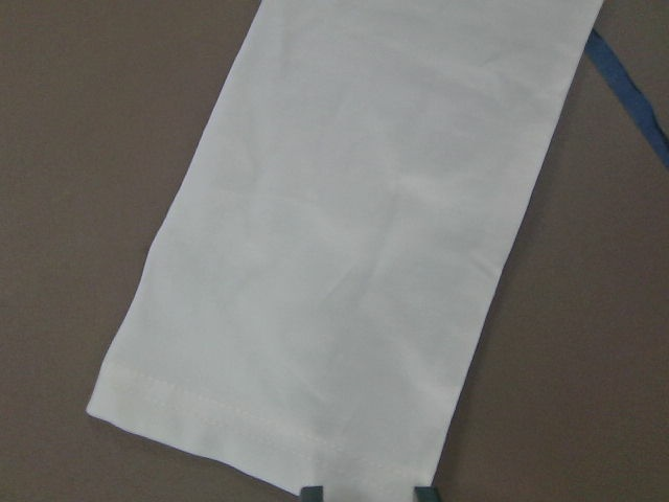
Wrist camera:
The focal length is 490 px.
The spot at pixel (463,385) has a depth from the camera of 0.169 m.
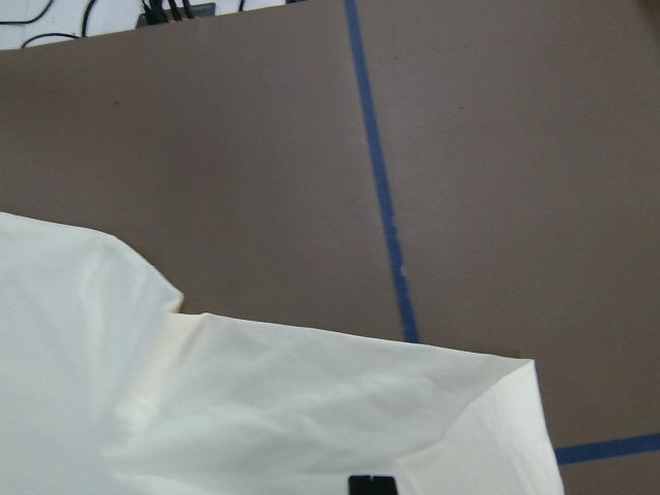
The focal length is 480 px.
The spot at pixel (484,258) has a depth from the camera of 0.348 m.
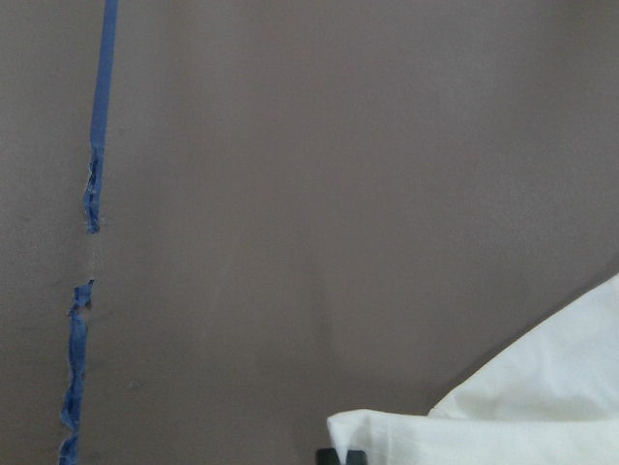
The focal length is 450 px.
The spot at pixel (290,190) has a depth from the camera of 0.251 m.
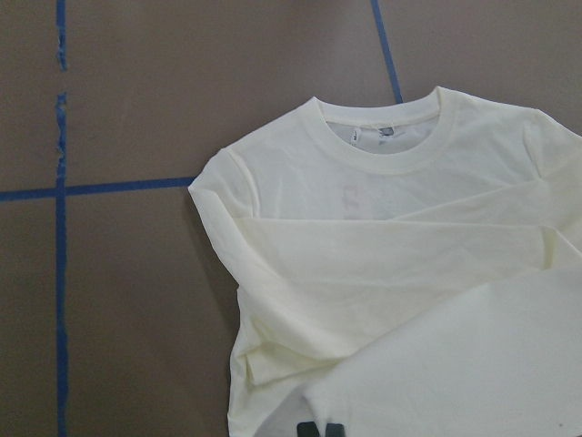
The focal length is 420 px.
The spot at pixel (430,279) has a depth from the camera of 0.471 m.
